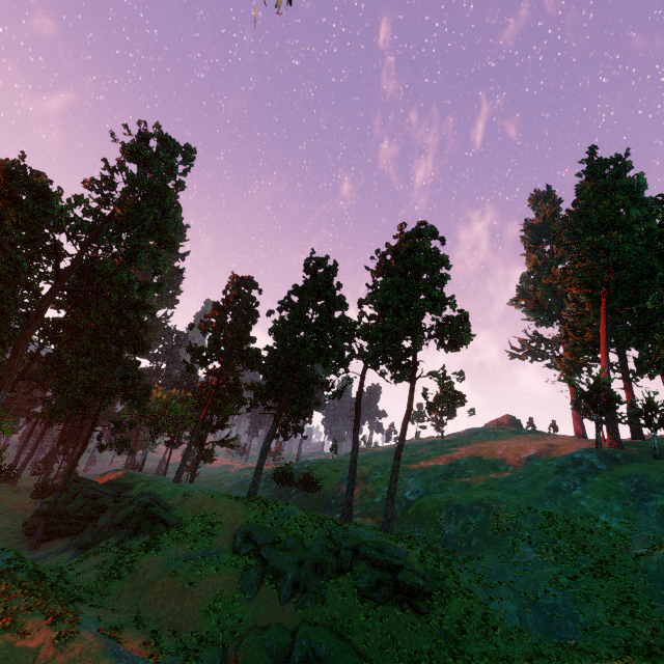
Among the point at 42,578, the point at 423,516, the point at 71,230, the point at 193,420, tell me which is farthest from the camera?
the point at 193,420

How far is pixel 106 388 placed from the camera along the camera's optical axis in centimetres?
3875

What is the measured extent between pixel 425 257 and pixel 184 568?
37.0 metres

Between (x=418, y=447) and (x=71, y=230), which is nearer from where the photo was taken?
(x=71, y=230)

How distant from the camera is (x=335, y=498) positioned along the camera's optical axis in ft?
146

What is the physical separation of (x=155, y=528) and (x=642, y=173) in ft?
259

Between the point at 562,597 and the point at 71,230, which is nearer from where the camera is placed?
the point at 562,597

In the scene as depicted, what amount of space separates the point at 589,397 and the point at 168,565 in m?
48.9

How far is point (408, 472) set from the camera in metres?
46.8

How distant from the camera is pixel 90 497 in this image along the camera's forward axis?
36.0 meters

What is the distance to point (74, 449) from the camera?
59281 millimetres

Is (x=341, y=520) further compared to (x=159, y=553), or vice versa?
(x=341, y=520)

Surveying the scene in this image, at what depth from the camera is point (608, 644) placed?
18375mm

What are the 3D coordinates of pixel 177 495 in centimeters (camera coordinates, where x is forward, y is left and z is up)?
(3384, 1571, -1666)

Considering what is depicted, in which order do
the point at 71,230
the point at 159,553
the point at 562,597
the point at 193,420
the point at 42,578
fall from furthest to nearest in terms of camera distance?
the point at 193,420, the point at 71,230, the point at 159,553, the point at 562,597, the point at 42,578

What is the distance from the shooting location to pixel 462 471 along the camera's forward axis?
43.5 m

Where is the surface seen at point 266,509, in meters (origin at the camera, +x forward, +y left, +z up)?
(29.25, 5.80, -15.68)

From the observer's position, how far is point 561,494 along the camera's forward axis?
33.2 m

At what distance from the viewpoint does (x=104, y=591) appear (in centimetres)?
2228

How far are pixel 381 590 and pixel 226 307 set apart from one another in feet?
125

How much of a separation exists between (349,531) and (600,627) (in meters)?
15.6

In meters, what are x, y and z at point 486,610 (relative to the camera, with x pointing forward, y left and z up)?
(21.23, -9.85, -17.82)

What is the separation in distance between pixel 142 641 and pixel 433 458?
41184 millimetres
